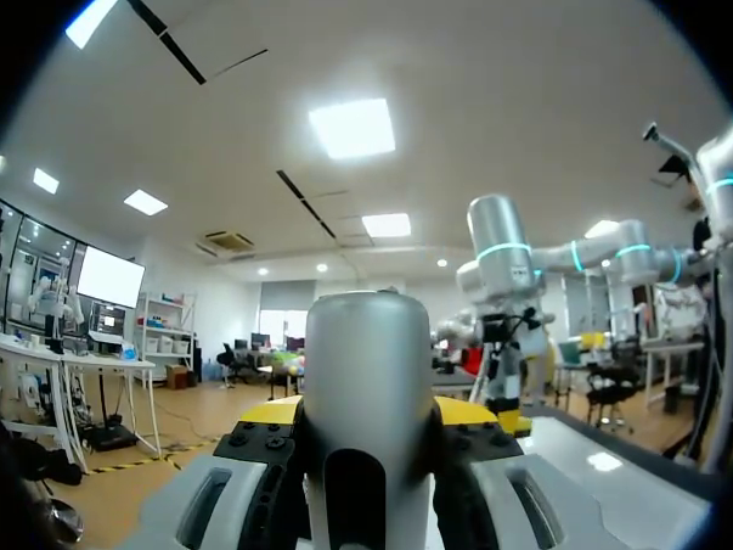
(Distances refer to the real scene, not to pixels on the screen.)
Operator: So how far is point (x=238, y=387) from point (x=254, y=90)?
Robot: approximately 4.85 m
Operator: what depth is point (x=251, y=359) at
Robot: approximately 5.09 m
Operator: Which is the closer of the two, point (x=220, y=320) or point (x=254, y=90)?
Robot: point (x=254, y=90)
